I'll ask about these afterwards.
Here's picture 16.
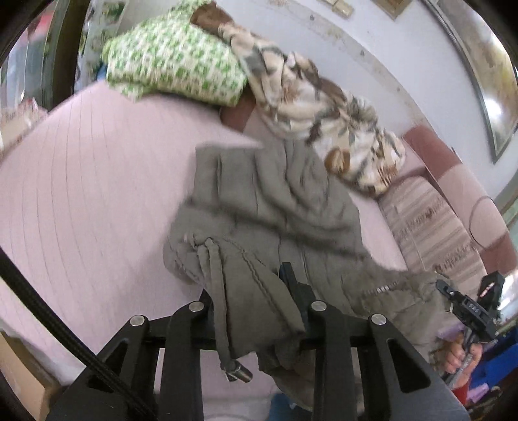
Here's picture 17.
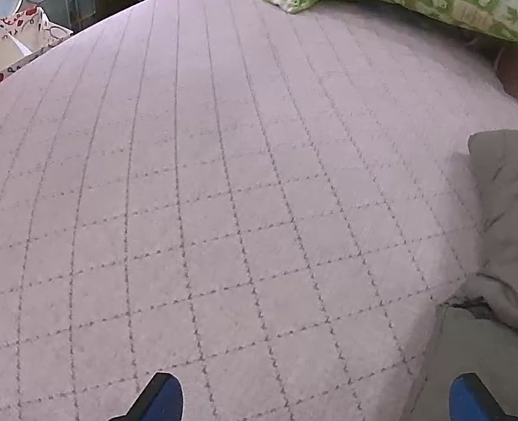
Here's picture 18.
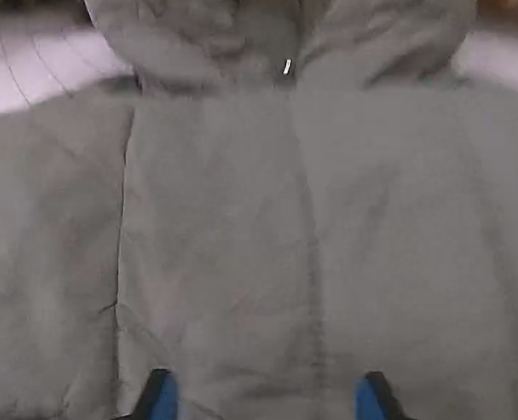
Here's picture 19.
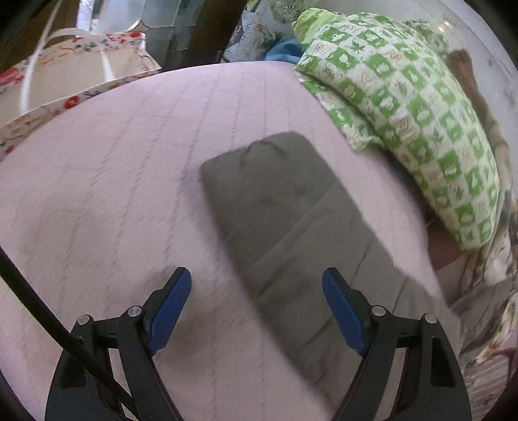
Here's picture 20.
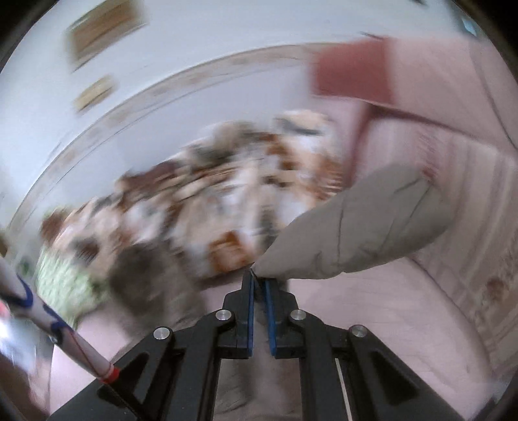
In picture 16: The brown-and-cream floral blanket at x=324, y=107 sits 0.66 metres from the camera.
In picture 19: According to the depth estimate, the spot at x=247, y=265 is 0.13 metres from the camera.
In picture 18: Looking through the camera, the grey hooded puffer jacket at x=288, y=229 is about 0.16 metres away.
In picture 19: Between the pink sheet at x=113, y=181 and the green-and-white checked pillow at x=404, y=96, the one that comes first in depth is the pink sheet.
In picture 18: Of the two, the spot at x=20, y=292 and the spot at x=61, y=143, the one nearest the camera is the spot at x=20, y=292.
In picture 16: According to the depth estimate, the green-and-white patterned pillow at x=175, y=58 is 0.41 metres from the camera.
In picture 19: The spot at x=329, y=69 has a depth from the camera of 0.24 metres.
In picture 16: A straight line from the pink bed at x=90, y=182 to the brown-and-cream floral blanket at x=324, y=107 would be 0.77 metres long.
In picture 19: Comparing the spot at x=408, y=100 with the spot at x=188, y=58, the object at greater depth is the spot at x=188, y=58.
